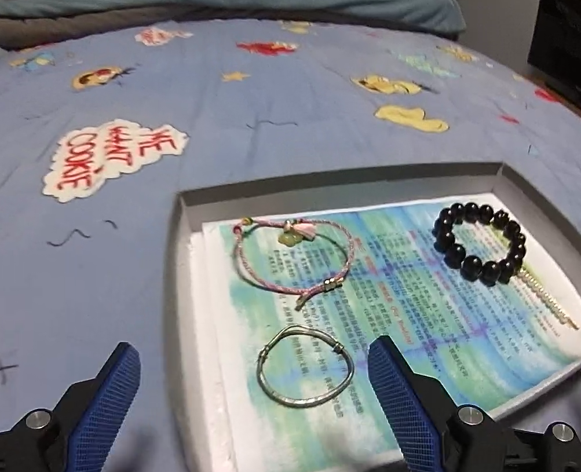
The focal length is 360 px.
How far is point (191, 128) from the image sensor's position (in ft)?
1.213

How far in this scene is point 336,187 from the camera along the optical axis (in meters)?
0.262

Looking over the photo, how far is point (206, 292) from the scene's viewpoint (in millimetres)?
207

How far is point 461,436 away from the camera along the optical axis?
0.067m

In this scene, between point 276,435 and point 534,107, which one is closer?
point 276,435

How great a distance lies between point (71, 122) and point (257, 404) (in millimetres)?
414

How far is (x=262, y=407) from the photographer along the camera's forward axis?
15.4 centimetres

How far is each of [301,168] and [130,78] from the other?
1.250 feet

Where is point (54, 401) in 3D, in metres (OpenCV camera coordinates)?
(-0.121, 0.086, 0.141)

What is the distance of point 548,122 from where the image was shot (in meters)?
0.537

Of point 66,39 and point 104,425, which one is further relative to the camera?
point 66,39

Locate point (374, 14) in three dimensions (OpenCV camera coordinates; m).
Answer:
(0.290, -0.722, 0.981)

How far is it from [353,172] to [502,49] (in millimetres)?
1956

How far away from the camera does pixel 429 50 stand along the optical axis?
0.814 m

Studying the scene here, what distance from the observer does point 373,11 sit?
97.9cm

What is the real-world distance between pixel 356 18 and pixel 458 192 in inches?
37.69

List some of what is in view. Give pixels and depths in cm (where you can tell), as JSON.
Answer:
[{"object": "black bead bracelet", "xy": [479, 242]}, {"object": "blue cartoon quilt", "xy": [23, 241], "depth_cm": 22.3}, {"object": "pink cord bracelet", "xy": [291, 256]}, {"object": "grey tray", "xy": [183, 310]}, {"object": "silver bangle", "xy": [305, 371]}, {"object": "pearl hair pin", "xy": [548, 300], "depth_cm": 21.1}]

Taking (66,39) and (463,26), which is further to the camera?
(463,26)
